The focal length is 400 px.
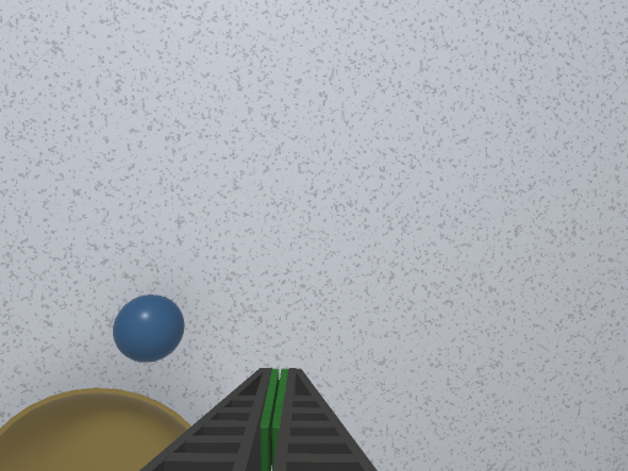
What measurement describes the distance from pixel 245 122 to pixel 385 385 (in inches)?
7.94

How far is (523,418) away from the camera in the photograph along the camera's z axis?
0.29 m

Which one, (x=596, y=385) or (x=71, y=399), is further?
(x=596, y=385)

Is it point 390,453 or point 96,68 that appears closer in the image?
point 96,68

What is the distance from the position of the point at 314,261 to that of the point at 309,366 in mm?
72

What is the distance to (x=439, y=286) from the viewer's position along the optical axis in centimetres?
27.5

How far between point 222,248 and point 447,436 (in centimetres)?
20.7

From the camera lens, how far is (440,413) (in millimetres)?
283

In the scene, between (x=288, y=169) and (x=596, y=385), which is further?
(x=596, y=385)

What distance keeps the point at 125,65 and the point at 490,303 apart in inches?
11.28

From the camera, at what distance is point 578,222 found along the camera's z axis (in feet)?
0.92

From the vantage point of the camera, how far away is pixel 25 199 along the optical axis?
246 millimetres

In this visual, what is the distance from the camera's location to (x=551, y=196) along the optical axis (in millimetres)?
278

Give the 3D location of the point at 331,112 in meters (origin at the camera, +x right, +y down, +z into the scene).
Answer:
(0.012, -0.080, 0.259)

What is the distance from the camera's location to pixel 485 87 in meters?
0.27

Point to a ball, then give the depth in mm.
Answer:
[149,328], 221 mm

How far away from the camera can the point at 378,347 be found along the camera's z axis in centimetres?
27.5

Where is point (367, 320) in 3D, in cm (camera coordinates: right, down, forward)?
(3.7, 5.8, 27.2)
